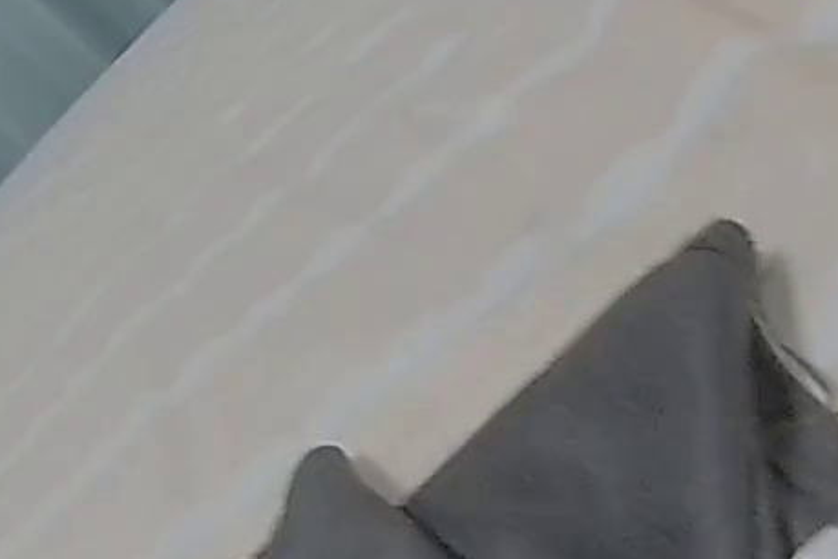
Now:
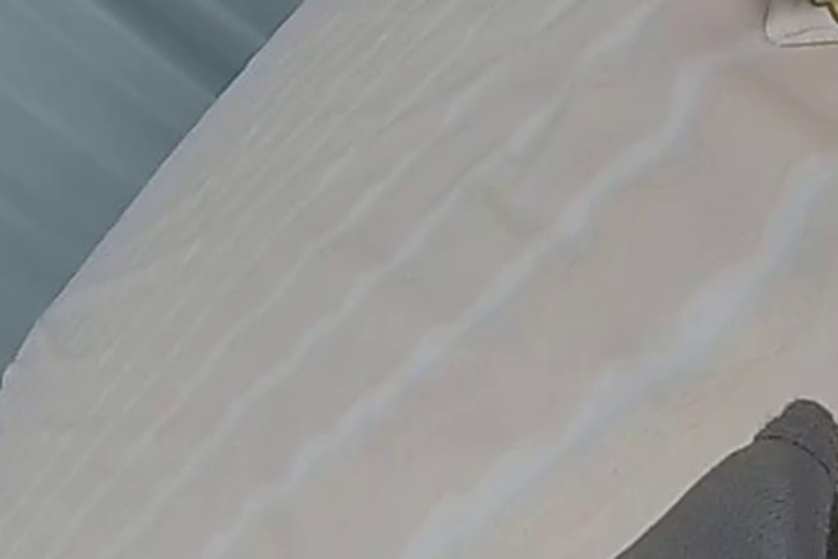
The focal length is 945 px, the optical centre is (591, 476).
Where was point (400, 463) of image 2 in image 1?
[301, 349]
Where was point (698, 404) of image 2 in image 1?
[610, 258]
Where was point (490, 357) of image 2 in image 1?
[397, 246]
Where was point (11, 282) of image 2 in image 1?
out of view
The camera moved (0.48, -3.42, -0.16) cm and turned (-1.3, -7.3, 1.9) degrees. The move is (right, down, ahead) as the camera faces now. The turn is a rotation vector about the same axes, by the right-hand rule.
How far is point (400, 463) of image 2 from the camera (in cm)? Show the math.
Same point in image 1: (301, 349)
Lens distortion: too large to triangulate
Depth by eye ≈ 25.8 cm
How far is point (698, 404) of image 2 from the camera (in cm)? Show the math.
Same point in image 1: (610, 258)
Lens distortion: small
Without the rotation = (610, 258) rotated by (1.3, 7.3, -1.9) degrees = (724, 230)
Disparity in y = 230 - 404 = -174 px
Pixels from centre = 230 - 476 = -246 px
Depth = (focal length * move down - pixels from centre * move ahead) / disparity = (945 * (-3.42) - (-246) * (-0.16)) / (-174) = (-3231.9 - 39.36) / (-174) = -3271.26 / (-174) = 18.8 cm
